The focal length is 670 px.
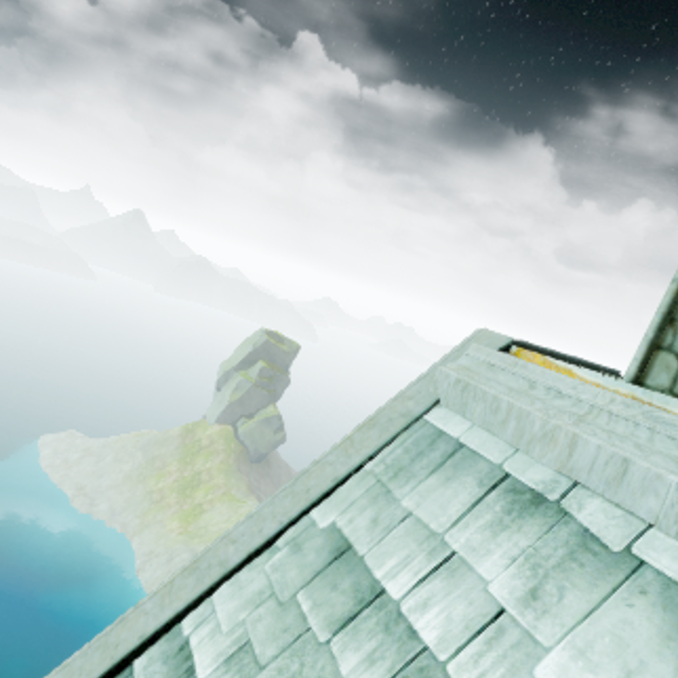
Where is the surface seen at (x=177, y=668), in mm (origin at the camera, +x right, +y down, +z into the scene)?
(-1196, 2426, 4932)

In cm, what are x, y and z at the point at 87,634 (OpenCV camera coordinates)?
(-2437, 2853, 6416)

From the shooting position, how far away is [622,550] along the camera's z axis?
3.61m

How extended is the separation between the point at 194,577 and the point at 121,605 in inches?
2761

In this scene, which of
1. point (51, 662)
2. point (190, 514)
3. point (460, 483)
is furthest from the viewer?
point (190, 514)

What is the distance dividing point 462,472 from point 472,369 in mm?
1141

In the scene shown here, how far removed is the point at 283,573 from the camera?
5.12m

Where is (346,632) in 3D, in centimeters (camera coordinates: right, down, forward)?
(4, 185, 426)

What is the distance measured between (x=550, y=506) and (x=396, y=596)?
110 cm

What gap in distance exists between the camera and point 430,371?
6299 mm

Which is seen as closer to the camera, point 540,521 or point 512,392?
point 540,521

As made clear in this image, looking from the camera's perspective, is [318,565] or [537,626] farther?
[318,565]

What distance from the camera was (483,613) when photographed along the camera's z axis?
379 cm

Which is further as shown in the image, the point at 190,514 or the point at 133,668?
the point at 190,514

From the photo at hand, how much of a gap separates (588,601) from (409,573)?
1.21 metres

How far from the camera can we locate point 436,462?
516cm

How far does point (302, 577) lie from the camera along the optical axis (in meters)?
4.95

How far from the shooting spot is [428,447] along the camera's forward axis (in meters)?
5.38

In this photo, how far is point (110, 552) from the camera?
75.9 meters

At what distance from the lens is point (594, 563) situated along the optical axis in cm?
364

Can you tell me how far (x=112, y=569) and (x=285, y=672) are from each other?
77.2 metres

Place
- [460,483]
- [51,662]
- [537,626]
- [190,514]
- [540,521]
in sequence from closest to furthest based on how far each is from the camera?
[537,626] → [540,521] → [460,483] → [51,662] → [190,514]

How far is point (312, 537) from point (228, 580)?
817 mm
